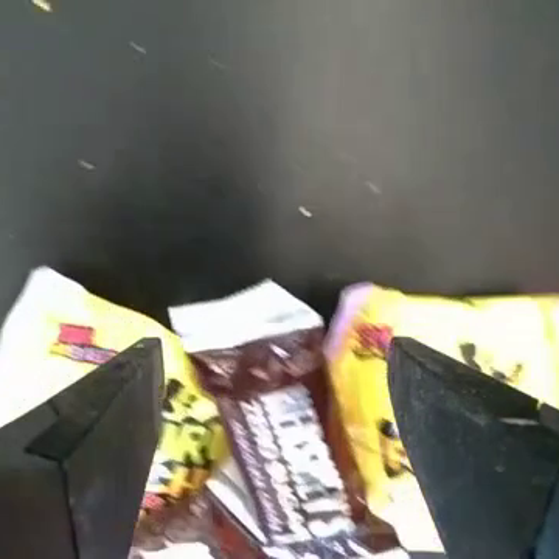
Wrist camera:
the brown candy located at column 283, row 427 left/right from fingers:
right by 0.2 cm
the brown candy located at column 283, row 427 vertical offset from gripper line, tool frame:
down by 2.0 cm
